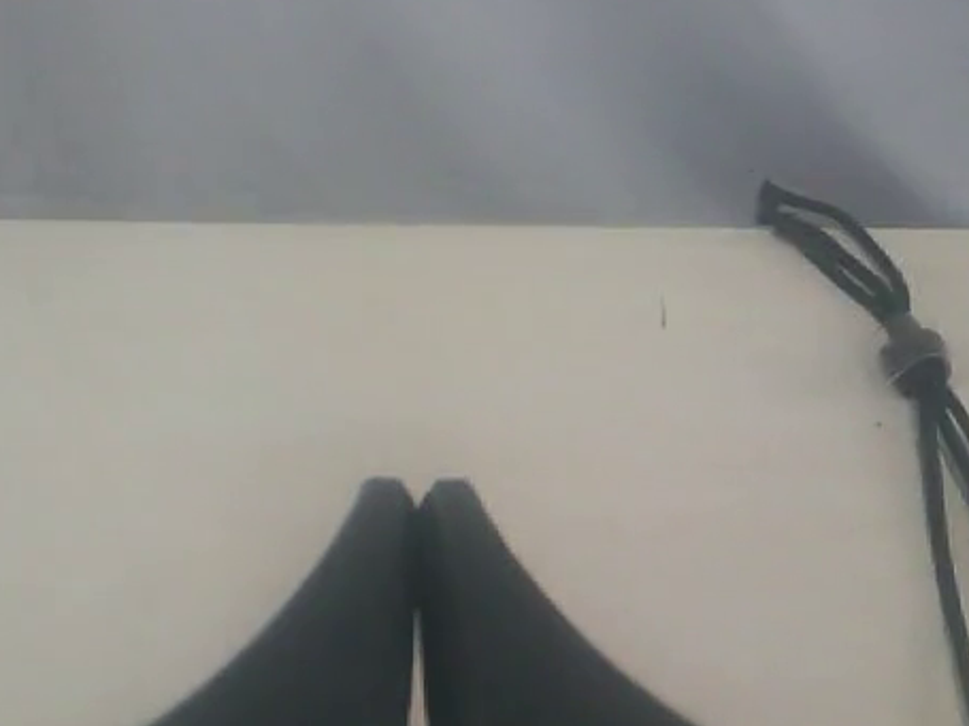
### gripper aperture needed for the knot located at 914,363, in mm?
32

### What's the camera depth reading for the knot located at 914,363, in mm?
525

